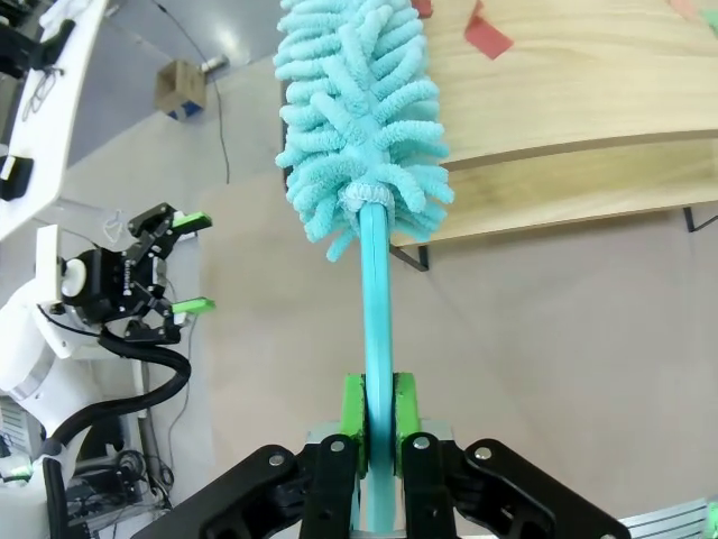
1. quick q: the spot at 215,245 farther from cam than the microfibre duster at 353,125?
Yes.
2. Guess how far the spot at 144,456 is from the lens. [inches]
66.6 inches.
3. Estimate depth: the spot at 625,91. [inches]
6.8 inches.
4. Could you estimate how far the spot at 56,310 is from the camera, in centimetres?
33.6 centimetres.
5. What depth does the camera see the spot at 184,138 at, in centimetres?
194.4 centimetres.
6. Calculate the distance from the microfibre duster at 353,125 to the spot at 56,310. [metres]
0.376 metres.
